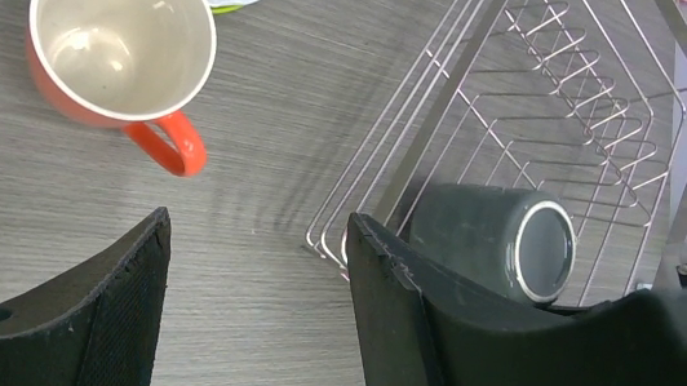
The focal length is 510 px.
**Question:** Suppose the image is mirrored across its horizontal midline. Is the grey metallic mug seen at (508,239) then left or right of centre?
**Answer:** right

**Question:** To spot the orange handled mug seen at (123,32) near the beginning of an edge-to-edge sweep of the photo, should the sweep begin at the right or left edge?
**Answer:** left

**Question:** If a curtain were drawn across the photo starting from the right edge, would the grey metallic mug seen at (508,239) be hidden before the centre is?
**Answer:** yes

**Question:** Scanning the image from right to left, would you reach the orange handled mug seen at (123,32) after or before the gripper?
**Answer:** after

